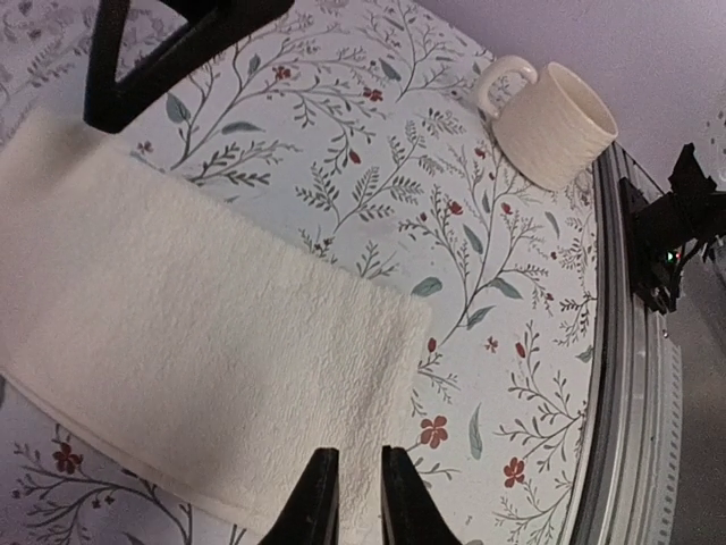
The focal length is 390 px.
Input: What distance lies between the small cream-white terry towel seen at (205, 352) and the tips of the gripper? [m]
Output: approx 0.099 m
